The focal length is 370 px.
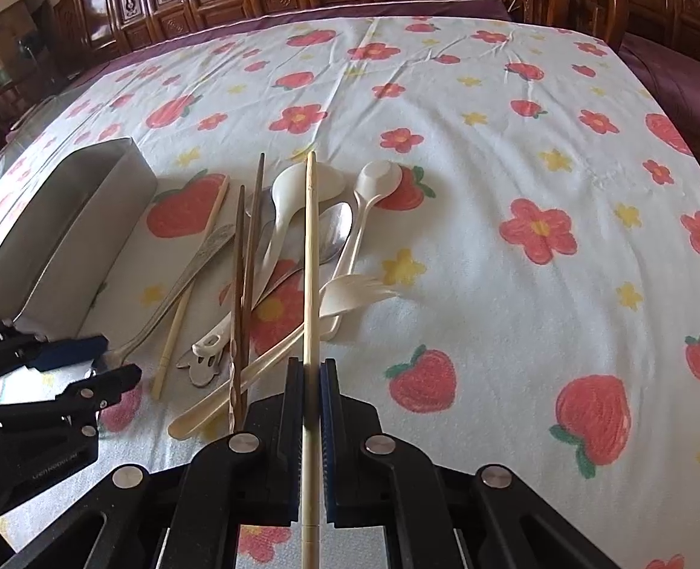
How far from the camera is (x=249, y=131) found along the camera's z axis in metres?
0.340

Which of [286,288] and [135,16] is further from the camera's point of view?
[135,16]

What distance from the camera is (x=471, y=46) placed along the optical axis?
40.5cm

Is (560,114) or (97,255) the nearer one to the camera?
(97,255)

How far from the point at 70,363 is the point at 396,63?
44.0 centimetres

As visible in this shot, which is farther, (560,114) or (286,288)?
(560,114)

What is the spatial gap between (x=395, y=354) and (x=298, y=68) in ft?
1.299

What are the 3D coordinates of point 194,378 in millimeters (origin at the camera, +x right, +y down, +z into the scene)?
(-88, 55, 196)

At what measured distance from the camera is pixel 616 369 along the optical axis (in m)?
0.165

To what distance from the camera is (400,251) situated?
22.9 cm

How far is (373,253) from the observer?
0.758 feet

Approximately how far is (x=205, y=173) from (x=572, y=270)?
0.304 metres

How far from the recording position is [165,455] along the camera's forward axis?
0.563 feet

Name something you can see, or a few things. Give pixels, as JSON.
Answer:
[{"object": "pale chopstick", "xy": [309, 295]}]

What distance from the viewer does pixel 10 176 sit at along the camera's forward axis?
463 mm

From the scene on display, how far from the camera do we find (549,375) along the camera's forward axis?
0.172m

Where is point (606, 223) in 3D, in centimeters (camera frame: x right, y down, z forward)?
(18.5, -4.2, 21.9)

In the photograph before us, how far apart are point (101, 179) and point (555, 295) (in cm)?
43.1
